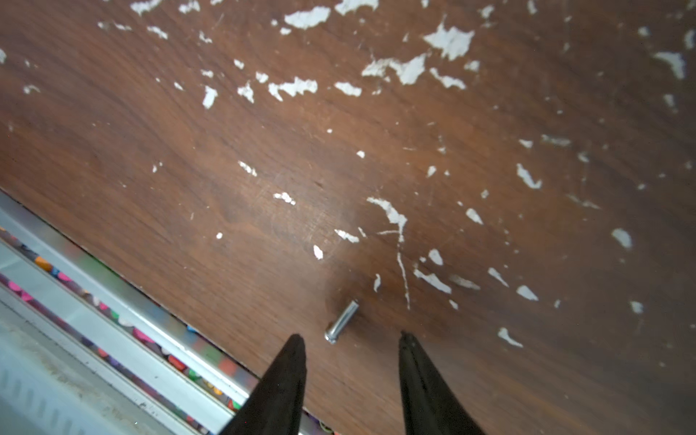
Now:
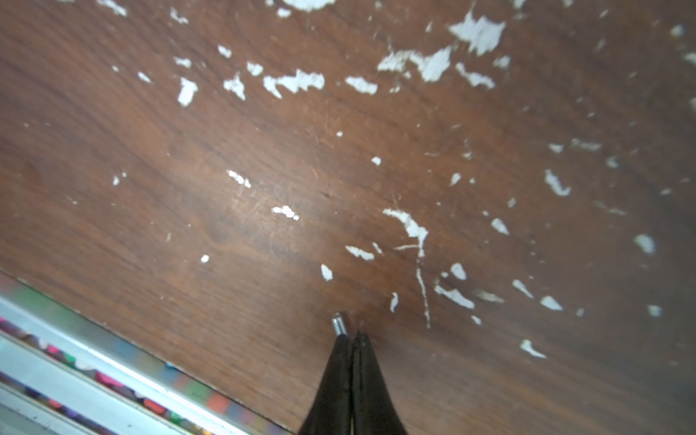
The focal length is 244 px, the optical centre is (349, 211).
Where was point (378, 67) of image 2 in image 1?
[362, 74]
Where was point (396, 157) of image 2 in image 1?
[378, 151]
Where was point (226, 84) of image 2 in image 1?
[239, 90]
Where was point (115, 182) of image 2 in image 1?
[154, 170]
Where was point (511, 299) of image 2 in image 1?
[487, 287]
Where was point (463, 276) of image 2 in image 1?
[440, 262]
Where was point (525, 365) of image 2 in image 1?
[503, 353]
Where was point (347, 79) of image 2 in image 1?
[336, 84]
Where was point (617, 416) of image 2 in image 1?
[602, 415]
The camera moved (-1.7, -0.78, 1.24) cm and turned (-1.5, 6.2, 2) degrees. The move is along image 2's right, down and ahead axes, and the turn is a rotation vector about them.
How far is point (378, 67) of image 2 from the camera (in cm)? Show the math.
In image 1: (362, 74)
Lens distortion: small, but non-square pixels can throw off triangulation
Depth by eye ≈ 8.4 cm
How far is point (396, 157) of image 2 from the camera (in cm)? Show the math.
In image 1: (378, 151)
Lens distortion: small
Without the rotation = (378, 151) rotated by (1.5, -6.2, -2) degrees = (349, 144)
Shift in x = 349 - 396 = -47 px
Pixels from centre = 349 - 349 = 0 px
Depth = (focal length * move right - pixels from centre * move ahead) / shift = (244 * (-1.7) - 0 * 1.24) / (-47) = (-414.8 - 0) / (-47) = -414.8 / (-47) = 8.8 cm
